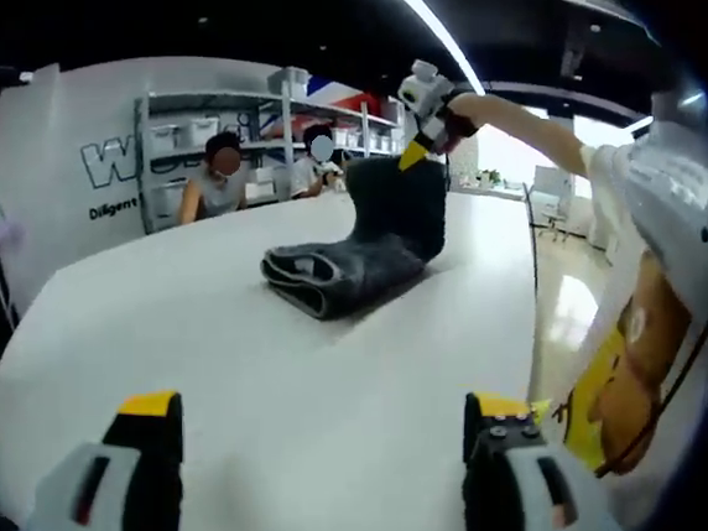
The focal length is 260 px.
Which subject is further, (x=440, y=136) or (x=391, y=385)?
(x=440, y=136)

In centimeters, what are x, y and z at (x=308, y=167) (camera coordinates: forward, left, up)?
(202.4, 36.1, 80.7)

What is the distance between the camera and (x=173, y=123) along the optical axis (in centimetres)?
206.1

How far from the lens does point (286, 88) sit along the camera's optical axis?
104.13 inches

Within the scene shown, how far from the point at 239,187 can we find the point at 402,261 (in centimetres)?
167.7

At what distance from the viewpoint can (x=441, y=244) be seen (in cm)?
39.8

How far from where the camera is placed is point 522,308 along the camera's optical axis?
0.265 meters

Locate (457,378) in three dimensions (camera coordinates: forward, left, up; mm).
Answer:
(177, -81, -85)

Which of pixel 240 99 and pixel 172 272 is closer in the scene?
pixel 172 272

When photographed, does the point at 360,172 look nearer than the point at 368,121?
Yes

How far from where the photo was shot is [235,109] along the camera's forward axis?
2.765m

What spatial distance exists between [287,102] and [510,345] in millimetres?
3359

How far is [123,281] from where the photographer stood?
367 millimetres

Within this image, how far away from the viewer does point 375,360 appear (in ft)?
0.664

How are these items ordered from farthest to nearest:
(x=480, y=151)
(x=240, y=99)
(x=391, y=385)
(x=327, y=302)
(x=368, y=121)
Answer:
(x=480, y=151), (x=368, y=121), (x=240, y=99), (x=327, y=302), (x=391, y=385)

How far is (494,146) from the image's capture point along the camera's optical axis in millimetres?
5069

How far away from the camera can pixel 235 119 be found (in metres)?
2.866

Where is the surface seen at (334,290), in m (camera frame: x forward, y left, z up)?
(0.253, 0.019, -0.024)

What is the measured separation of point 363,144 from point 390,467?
16.308 ft

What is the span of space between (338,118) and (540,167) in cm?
417.6

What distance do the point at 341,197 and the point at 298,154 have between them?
2.226m

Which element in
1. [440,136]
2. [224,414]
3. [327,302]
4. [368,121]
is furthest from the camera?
[368,121]

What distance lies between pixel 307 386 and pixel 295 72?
379.6cm
